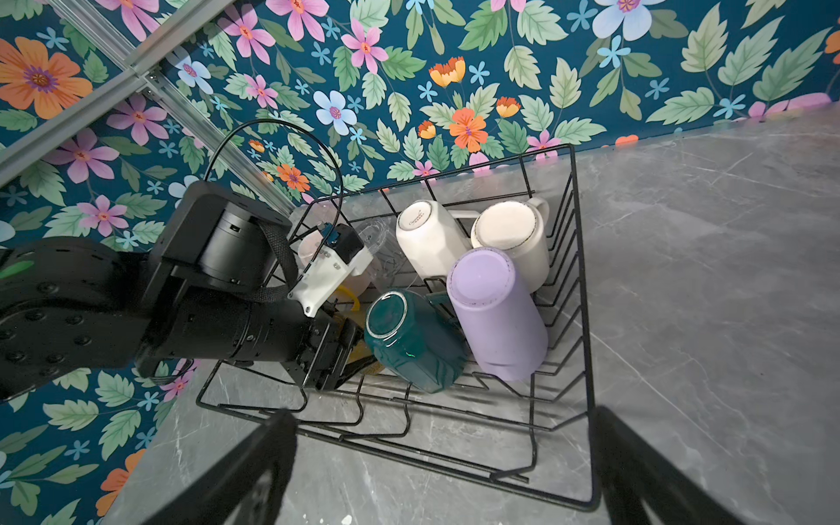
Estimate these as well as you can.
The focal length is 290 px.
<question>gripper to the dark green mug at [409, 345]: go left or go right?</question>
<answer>From what I can see, left.</answer>
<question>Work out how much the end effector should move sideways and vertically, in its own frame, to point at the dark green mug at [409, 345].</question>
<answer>It's 2.4 cm left and 10.7 cm down in the gripper's frame.</answer>
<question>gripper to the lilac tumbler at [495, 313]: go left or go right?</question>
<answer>From what I can see, right.</answer>
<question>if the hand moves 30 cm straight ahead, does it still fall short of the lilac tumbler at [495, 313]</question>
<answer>No</answer>
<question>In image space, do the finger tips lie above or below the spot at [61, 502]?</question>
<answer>In the picture, the finger tips are above the spot at [61, 502].</answer>
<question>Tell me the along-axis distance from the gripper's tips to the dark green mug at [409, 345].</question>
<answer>15.1 cm forward.</answer>
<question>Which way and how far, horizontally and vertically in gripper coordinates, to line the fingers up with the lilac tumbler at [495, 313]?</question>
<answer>To center the lilac tumbler at [495, 313] on the tool axis, the gripper moves 4.9 cm right and 5.8 cm down.</answer>
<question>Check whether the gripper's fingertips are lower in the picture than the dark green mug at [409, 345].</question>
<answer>Yes.</answer>
